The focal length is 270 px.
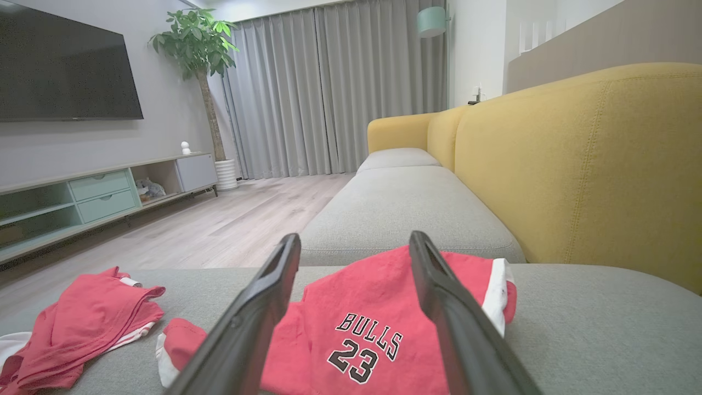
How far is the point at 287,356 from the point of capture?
24.8 cm

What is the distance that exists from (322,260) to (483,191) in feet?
2.24

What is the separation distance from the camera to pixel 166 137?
278.3cm

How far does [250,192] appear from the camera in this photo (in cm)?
308.9

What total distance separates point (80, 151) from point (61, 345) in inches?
99.73

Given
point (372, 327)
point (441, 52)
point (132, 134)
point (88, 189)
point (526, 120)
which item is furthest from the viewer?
point (441, 52)

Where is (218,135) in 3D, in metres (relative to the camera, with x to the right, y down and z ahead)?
(-1.588, -0.996, 3.194)

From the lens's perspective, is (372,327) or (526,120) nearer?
(372,327)

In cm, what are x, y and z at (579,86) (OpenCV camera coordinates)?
(45.3, -26.3, 51.7)

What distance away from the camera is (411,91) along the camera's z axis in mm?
3357

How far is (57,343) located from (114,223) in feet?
8.62

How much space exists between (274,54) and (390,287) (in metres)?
4.00

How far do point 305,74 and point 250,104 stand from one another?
86.9 cm

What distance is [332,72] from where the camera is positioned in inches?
134.94

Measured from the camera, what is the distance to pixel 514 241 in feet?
2.00

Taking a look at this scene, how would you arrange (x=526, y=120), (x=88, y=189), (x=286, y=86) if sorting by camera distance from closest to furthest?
(x=526, y=120) < (x=88, y=189) < (x=286, y=86)

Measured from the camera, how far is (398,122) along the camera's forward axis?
271.1 centimetres

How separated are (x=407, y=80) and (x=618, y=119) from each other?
3282mm

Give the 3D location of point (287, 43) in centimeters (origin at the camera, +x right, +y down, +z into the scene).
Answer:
(-82.0, -224.1, 340.2)

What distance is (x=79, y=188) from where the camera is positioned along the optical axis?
1694 mm

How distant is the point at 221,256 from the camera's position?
4.831ft

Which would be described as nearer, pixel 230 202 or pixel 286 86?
pixel 230 202

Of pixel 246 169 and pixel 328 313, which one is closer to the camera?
pixel 328 313
